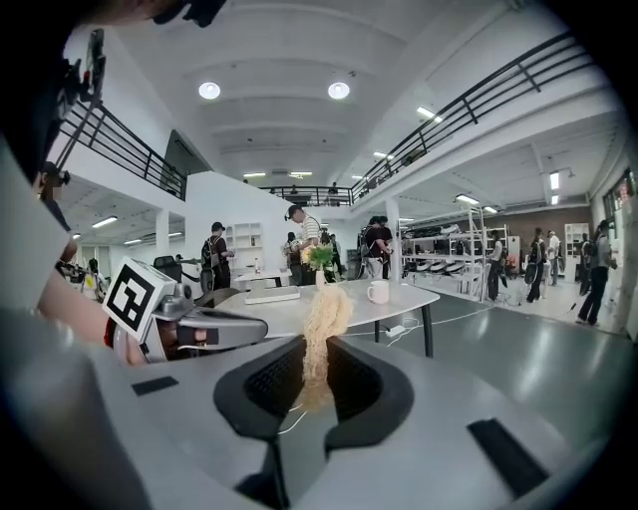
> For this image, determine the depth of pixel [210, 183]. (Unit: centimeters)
Approx. 343.8 centimeters
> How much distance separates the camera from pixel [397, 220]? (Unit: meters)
Approx. 3.659 meters
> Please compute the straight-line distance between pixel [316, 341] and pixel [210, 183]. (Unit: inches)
Approx. 197.8 inches
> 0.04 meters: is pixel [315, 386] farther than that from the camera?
Yes
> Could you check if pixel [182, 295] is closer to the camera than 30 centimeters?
Yes
